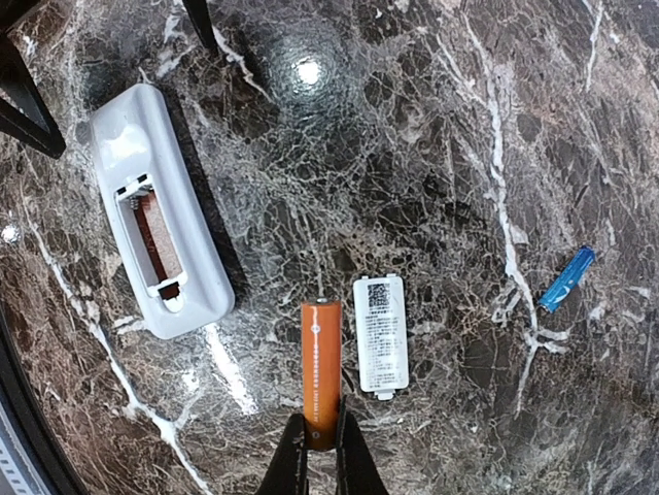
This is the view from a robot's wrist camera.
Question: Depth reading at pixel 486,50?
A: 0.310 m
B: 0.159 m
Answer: B: 0.159 m

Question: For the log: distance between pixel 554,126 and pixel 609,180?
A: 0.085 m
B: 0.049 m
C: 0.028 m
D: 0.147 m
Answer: B: 0.049 m

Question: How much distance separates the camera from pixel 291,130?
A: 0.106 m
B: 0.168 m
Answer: B: 0.168 m

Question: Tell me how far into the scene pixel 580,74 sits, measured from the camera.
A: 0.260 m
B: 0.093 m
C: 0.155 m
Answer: C: 0.155 m

